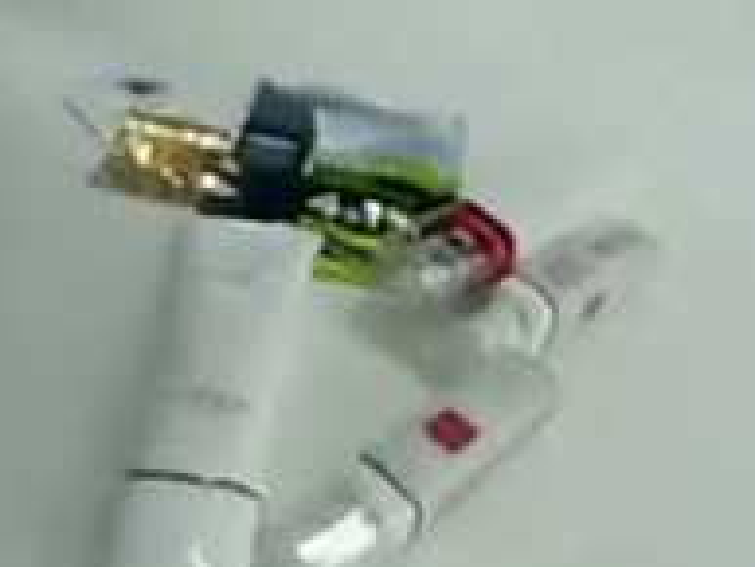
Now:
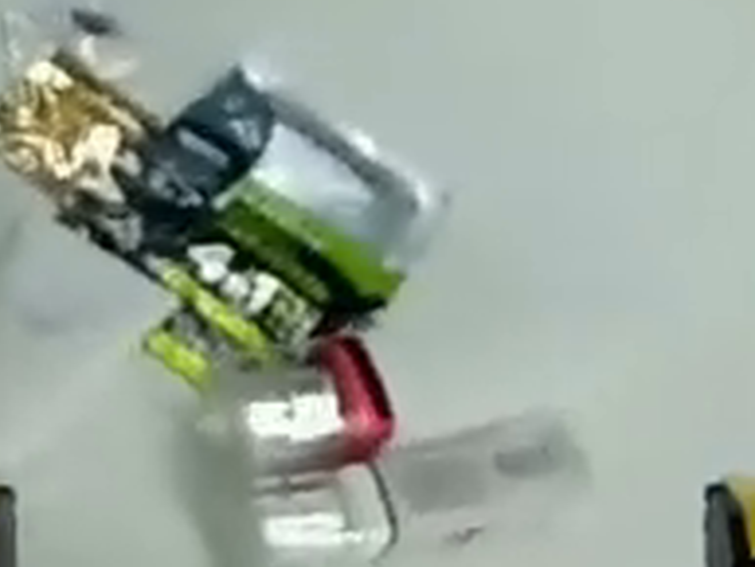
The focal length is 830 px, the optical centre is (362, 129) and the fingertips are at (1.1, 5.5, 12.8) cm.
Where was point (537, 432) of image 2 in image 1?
[608, 227]
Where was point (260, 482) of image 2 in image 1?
[452, 312]
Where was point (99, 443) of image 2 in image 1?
[320, 340]
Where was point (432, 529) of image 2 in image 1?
[574, 303]
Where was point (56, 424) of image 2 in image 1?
[291, 331]
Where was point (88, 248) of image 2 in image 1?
[239, 222]
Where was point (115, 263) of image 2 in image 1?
[265, 225]
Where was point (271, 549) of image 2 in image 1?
[482, 348]
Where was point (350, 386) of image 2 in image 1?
[482, 232]
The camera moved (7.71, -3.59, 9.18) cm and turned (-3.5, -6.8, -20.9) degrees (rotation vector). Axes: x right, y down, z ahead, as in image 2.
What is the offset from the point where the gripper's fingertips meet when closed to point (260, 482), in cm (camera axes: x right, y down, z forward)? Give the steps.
In image 1: (452, 312)
Lens distortion: noticeable, but triangulation still works here
With the camera's turn undone = (452, 312) rotated by (3.5, 6.8, 20.9) degrees = (486, 301)
Disparity in x = 486 - 260 = 226 px
Pixels from centre = 486 - 362 = 124 px
Depth = (focal length * move right - pixels from centre * move ahead) / disparity = (830 * 7.71 - 124 * 9.18) / 226 = (6399.3 - 1138.32) / 226 = 5260.98 / 226 = 23.3 cm
Right of the camera ≈ -3.1 cm
Down from the camera ≈ 10.7 cm
From the fingertips = (right, down, depth) - fingertips = (-3.1, 10.7, 23.3) - (1.1, 5.5, 12.8) = (-4.2, 5.2, 10.5) cm
Would the fingertips close on that exact spot? no
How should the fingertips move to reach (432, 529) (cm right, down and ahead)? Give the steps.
In image 1: (574, 303)
Lens distortion: too large to triangulate
Depth by eye ≈ 23.0 cm
Right of the camera ≈ 2.1 cm
Down from the camera ≈ 12.1 cm
From the fingertips = (right, down, depth) - fingertips = (2.1, 12.1, 23.0) - (1.1, 5.5, 12.8) = (1.0, 6.6, 10.2) cm
Would the fingertips close on that exact spot? no
